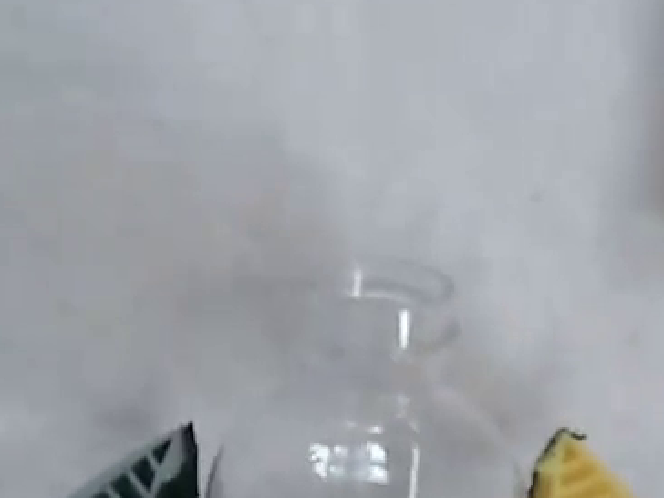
> What's the spatial distance between the surface at (466, 415) and the surface at (95, 358)?
1: 3.2 in
2: 2.2 in
3: 4.6 in
2
> Looking at this photo, what's the depth of the bare bottle @ (382, 489)?
1: 6.6 in
2: 4.6 in
3: 3.3 in
4: 9.5 in
2
> Could you check if the surface at (201, 88) is closer to the camera than 9 in?
1: Yes
2: No
1
> Is the surface at (95, 358) more distant from the camera than 7.1 in?
1: No
2: Yes
1
> In this picture, how far from the camera is the surface at (466, 415)?
1: 4.9 in
2: 10.3 in
3: 46.5 in
4: 21.9 in
1
> camera to the surface at (314, 234) distance pls
1: 24.9 in
2: 8.1 in
3: 14.2 in
4: 4.6 in
4
